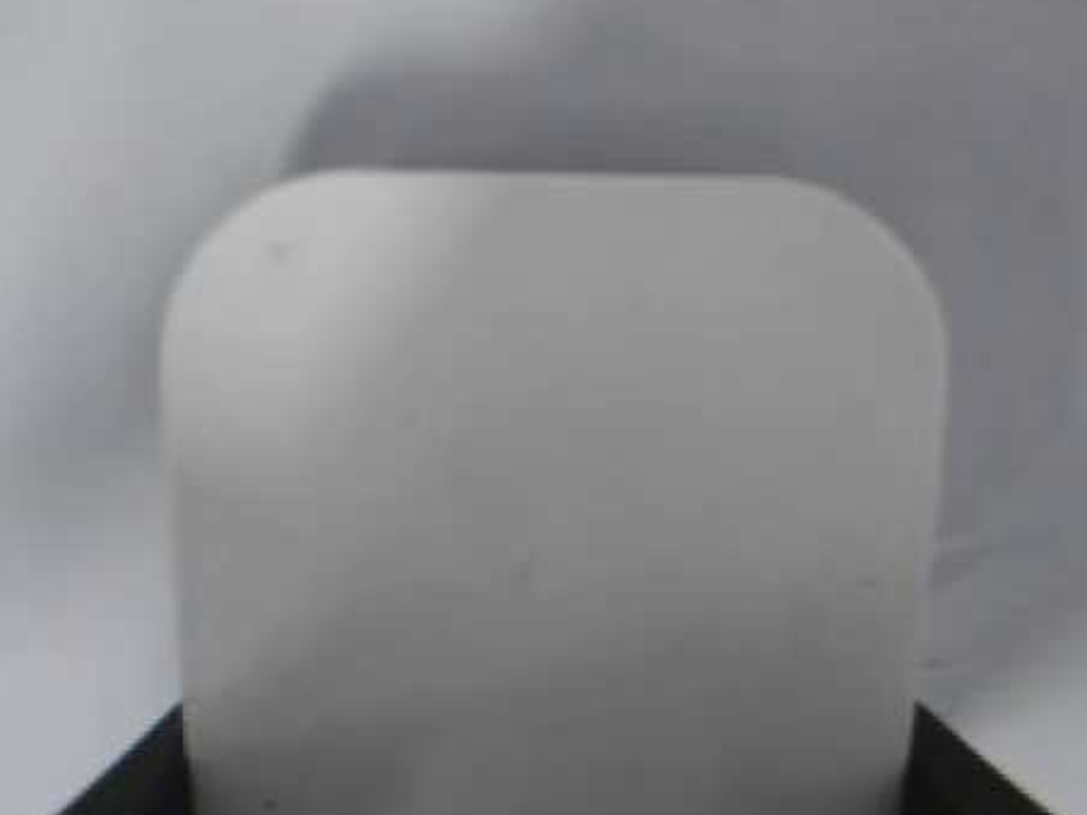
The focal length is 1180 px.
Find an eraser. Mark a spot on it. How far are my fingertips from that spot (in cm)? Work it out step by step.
Where the fingertips would meet: at (542, 766), depth ~ 12.1 cm
Eraser: at (551, 537), depth ~ 9.1 cm
Forward = object depth - fingertip depth = 9.1 - 12.1 = -3.0 cm
Right of the fingertips ~ 0.1 cm
Down from the fingertips ~ -2.4 cm
Total distance = sqrt(forward**2 + right**2 + down**2) = sqrt((-3.0)**2 + 0.1**2 + (-2.4)**2) = 3.8 cm
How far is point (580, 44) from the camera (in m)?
0.126
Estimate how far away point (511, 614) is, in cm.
9.3
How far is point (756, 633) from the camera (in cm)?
9.3
